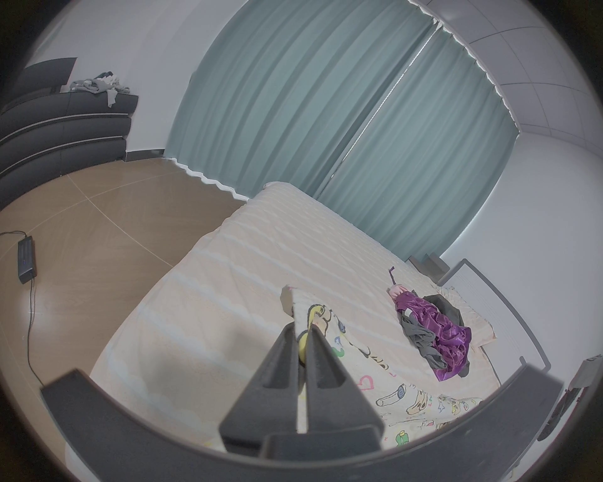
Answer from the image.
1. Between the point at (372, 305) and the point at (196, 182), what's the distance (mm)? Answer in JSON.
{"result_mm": 1675}
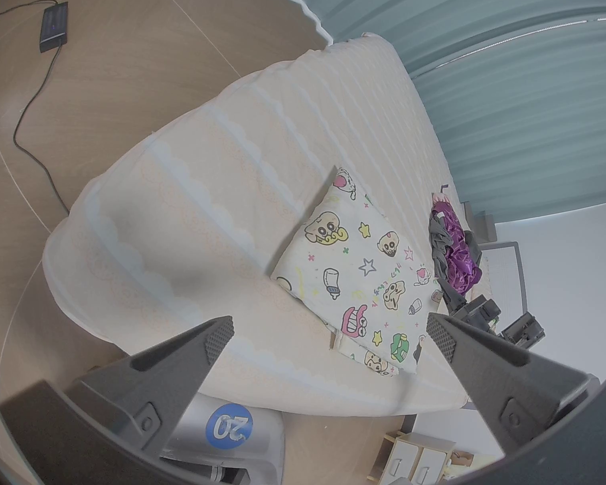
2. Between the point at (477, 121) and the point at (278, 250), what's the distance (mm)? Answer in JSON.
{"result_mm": 1779}
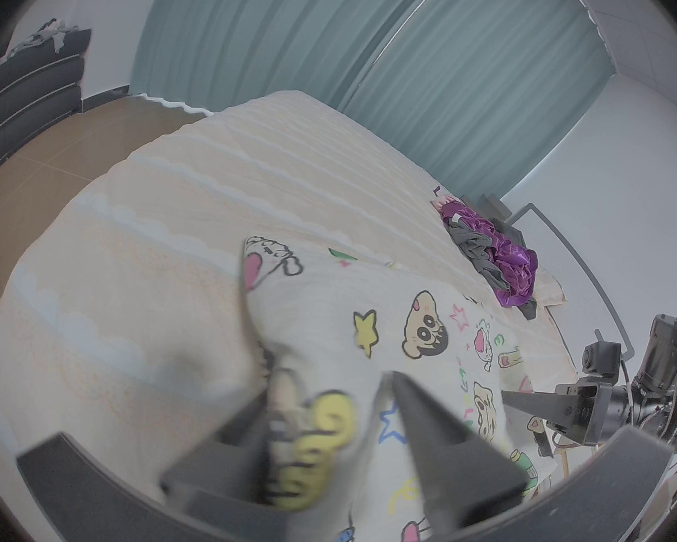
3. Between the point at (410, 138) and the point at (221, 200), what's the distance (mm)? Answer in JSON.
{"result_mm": 1605}
